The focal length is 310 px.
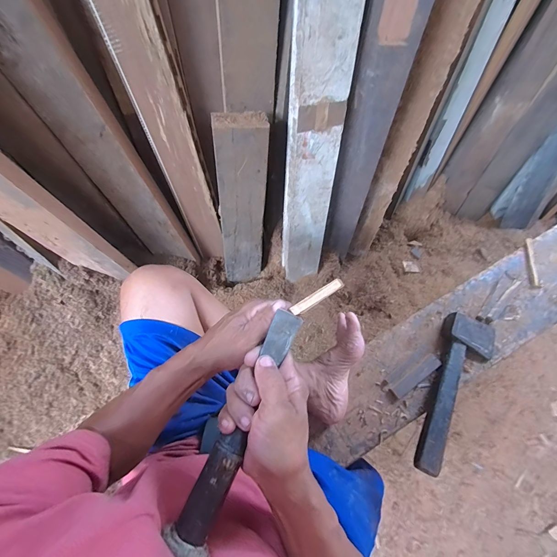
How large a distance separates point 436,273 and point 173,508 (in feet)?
4.09

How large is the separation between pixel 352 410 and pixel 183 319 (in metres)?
0.39

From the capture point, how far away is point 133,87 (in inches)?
25.26

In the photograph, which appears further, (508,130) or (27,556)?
(508,130)

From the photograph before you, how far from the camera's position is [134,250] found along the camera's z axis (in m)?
0.97

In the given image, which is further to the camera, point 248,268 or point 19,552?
point 248,268

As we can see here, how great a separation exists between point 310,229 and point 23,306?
85.6 cm

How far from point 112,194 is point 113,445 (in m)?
0.63

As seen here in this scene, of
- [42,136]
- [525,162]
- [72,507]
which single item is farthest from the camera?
[525,162]

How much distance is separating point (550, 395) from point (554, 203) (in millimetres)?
778

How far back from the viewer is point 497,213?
1.33 metres

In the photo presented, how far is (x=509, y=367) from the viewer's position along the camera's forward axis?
4.136 feet

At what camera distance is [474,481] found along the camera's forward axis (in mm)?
1132

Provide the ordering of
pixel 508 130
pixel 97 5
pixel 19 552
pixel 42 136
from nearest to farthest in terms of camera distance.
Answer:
pixel 19 552
pixel 97 5
pixel 42 136
pixel 508 130

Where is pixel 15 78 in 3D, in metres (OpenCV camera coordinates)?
(-0.478, -0.364, 0.559)

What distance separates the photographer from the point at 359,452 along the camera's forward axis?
0.62 m

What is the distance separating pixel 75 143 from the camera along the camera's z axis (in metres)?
0.68

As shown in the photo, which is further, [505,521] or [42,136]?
[505,521]

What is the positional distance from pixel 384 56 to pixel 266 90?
261 millimetres

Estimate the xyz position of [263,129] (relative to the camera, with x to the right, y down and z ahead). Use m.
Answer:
(-0.034, -0.331, 0.685)

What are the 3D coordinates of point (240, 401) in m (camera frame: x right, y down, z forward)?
(-0.038, 0.122, 0.305)

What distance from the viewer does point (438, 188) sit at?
4.046ft

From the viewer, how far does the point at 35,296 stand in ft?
2.85
